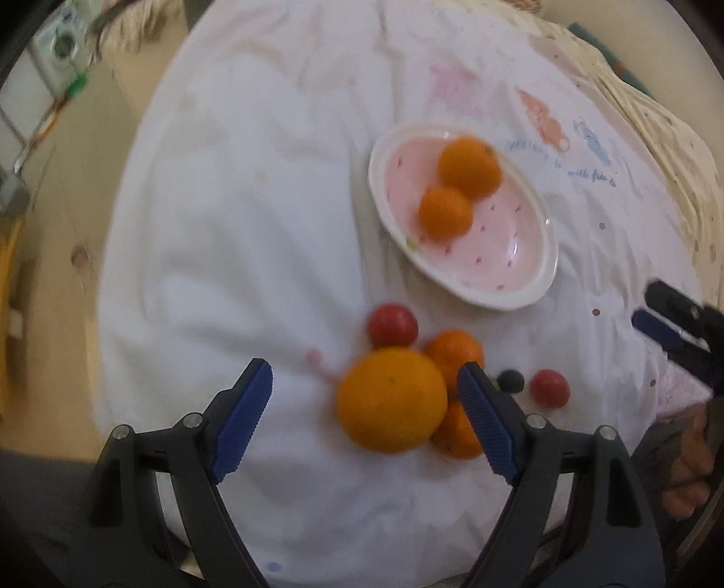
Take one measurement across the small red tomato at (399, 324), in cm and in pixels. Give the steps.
Physical size ~ 3.2 cm
Edge pixels: (367, 326), (417, 324)
Size in the image = sqrt((417 - 367)**2 + (326 - 324)**2) = 50 px
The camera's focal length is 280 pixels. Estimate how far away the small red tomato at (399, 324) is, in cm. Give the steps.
Depth = focal length * physical size / size in the image = 280 * 3.2 / 50 = 17.9 cm
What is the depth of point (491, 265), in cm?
22.9
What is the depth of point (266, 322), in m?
0.159
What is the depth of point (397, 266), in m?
0.199
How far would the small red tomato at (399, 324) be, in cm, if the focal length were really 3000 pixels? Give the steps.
Depth = focal length * physical size / size in the image = 3000 * 3.2 / 50 = 192.0 cm
